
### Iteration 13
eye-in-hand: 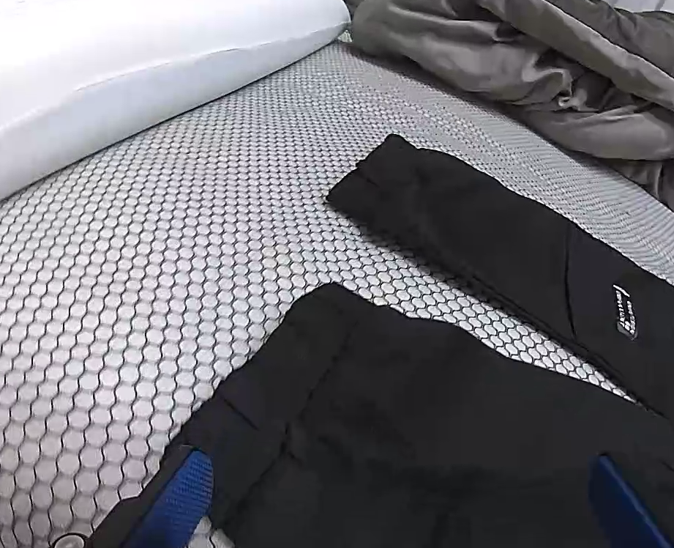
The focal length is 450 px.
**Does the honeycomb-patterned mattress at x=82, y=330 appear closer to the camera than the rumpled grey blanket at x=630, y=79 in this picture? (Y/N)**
Y


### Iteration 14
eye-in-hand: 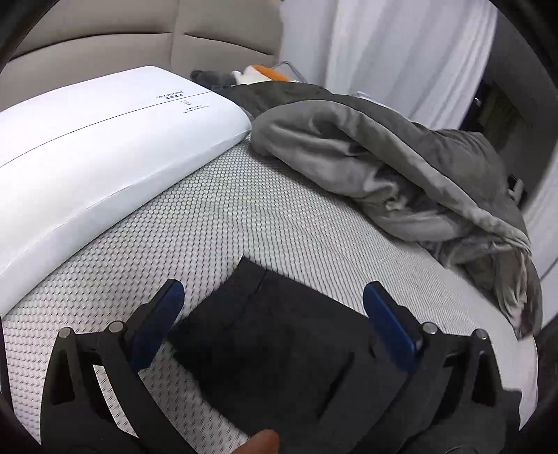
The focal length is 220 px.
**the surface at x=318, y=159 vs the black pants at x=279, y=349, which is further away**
surface at x=318, y=159

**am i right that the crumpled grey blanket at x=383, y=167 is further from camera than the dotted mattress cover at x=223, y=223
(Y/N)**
Y

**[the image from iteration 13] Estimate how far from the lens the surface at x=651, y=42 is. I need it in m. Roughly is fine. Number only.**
0.50

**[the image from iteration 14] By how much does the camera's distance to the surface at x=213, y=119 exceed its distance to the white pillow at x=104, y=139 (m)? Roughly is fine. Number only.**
0.17


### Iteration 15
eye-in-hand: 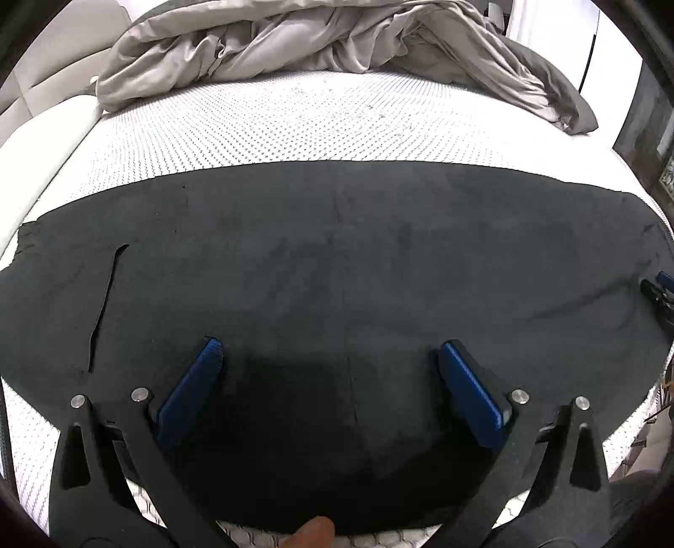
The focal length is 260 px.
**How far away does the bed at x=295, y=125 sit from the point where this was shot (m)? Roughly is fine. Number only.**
0.31

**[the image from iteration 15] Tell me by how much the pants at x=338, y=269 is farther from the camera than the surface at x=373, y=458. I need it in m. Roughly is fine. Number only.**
0.06

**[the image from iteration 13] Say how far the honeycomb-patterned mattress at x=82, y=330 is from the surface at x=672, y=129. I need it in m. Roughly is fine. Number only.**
0.79

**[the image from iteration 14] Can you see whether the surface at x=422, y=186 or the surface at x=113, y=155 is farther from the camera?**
surface at x=422, y=186

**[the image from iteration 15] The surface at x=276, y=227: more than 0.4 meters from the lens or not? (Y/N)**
N

